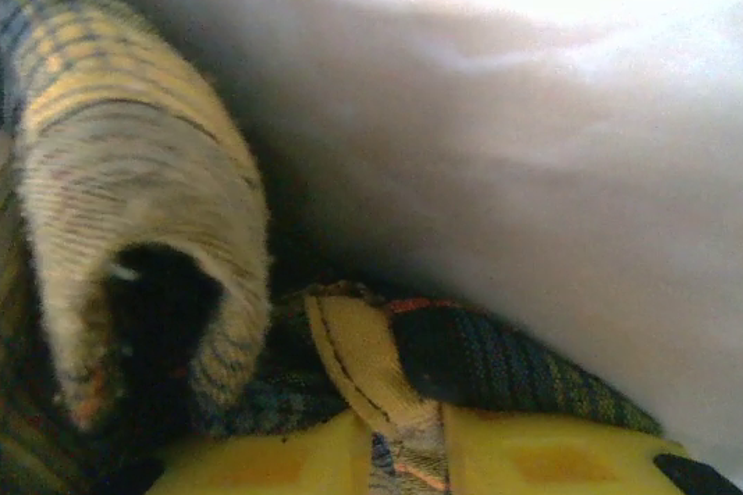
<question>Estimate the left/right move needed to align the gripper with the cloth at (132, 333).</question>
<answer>33 mm left</answer>
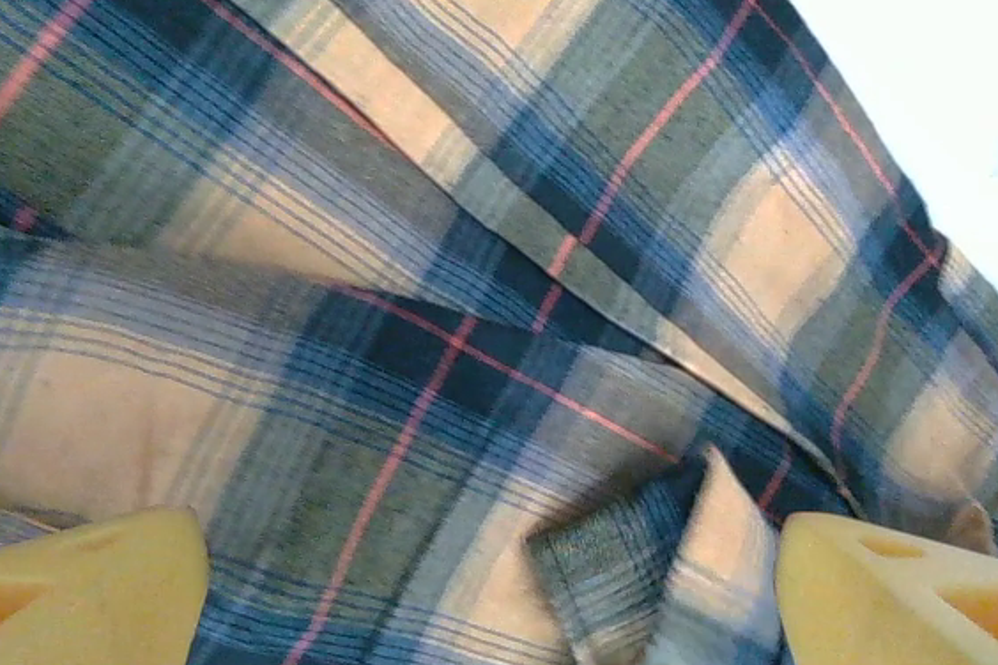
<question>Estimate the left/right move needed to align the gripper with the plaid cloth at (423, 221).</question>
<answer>18 mm left</answer>
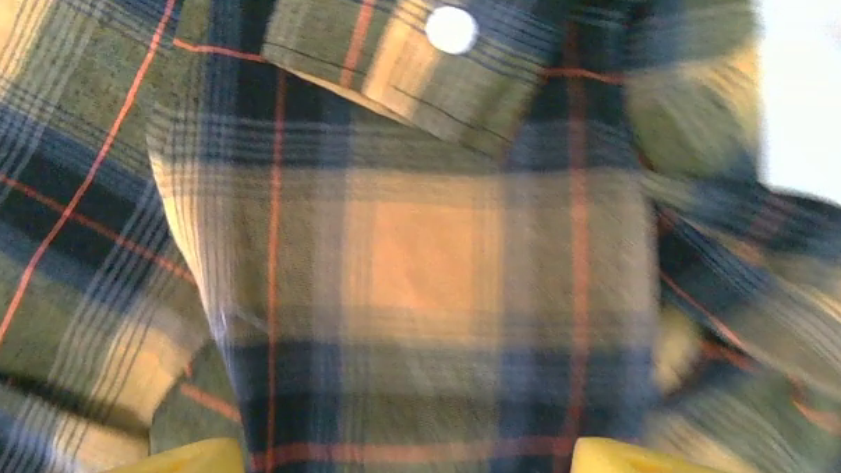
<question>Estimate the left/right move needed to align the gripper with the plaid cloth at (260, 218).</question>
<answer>48 mm left</answer>
